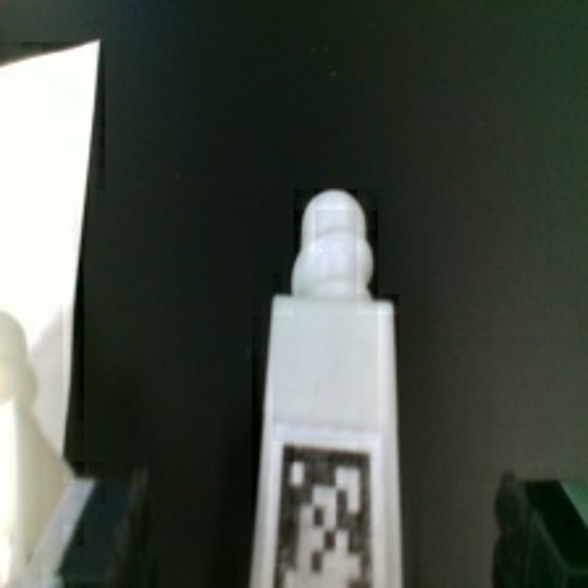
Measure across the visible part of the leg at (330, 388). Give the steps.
Actual size ≈ 2.9 cm
Opposite edges: (266, 388), (395, 388)
Size in pixels = 395 - 266 = 129 px
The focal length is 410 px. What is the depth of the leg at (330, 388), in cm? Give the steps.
Distance from the camera = focal length * actual size / size in pixels = 410 * 2.9 / 129 = 9.2 cm
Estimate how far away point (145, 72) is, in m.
0.182
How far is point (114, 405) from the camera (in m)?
0.130
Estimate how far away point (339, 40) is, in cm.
18.4
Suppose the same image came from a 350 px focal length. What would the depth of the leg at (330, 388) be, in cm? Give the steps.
Distance from the camera = focal length * actual size / size in pixels = 350 * 2.9 / 129 = 7.9 cm
